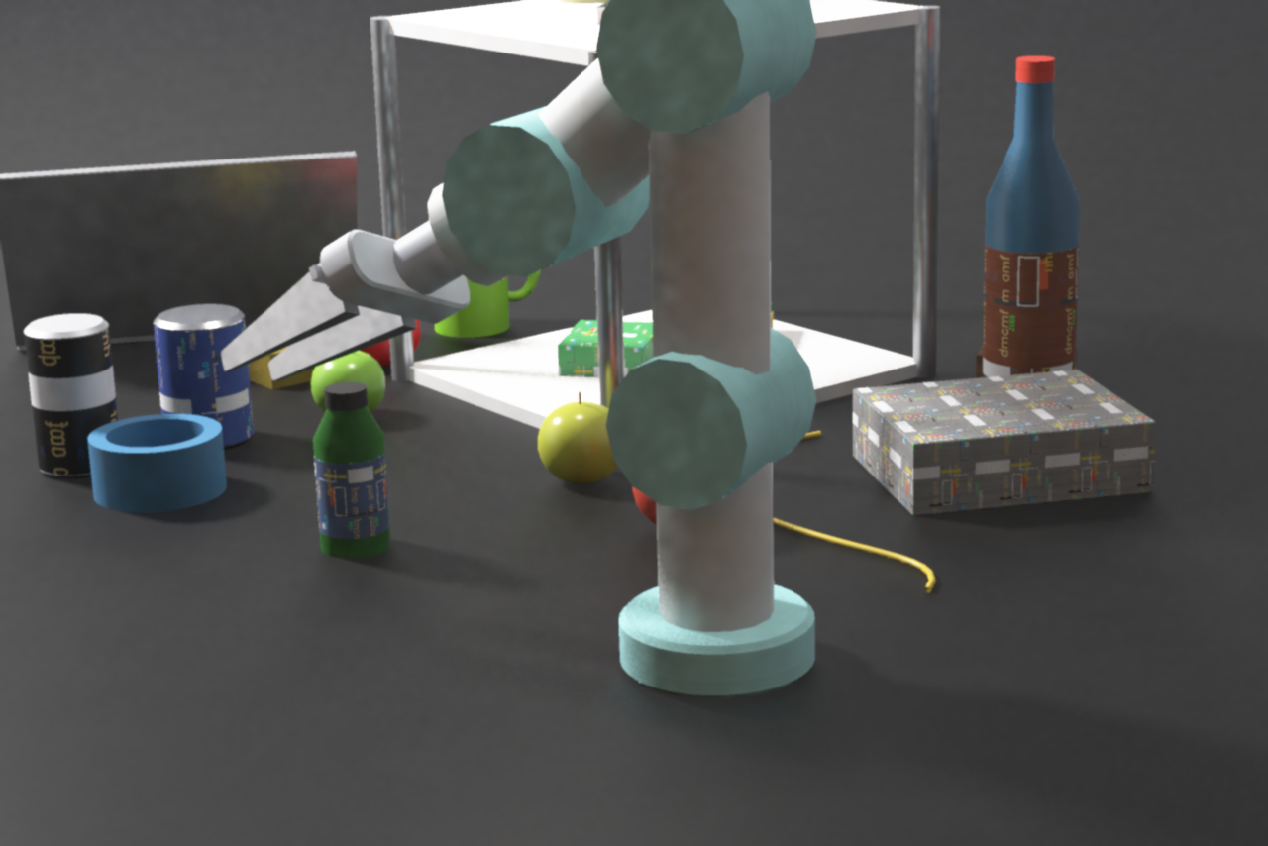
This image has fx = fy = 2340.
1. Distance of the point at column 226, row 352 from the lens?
157 cm
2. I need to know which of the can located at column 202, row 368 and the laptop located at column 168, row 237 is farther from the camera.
the laptop
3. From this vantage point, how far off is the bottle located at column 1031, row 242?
188 cm
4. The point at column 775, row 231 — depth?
269 cm
